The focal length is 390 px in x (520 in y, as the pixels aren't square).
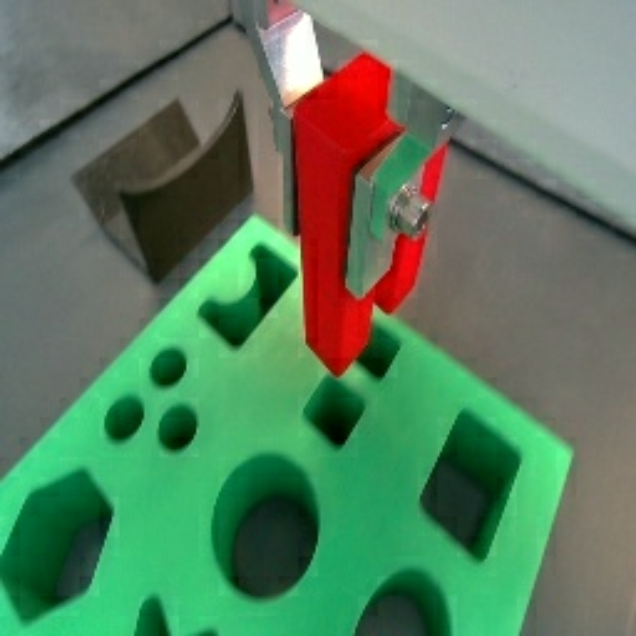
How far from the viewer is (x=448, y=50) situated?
2.82 inches

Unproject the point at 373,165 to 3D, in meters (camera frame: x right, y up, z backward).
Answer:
(0.019, 0.034, -0.115)

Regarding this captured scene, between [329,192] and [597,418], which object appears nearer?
[329,192]

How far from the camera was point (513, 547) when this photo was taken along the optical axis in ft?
0.591

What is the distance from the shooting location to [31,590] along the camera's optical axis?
0.654 feet

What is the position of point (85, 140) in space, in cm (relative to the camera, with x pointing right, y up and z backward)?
(-24.9, 15.0, -42.7)

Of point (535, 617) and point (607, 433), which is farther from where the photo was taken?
point (607, 433)

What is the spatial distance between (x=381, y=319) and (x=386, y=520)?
91 mm

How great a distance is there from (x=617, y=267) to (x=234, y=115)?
33.4 centimetres

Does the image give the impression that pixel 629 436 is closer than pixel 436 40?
No

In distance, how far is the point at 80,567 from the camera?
224mm

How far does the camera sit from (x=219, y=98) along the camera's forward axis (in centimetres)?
45.8

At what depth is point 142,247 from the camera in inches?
11.91

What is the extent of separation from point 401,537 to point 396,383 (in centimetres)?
6.3

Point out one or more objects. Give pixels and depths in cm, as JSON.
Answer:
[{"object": "board", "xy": [150, 500], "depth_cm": 19.5}]

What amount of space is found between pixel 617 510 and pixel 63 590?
0.327 meters

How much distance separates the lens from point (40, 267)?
0.341m

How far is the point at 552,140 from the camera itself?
0.064m
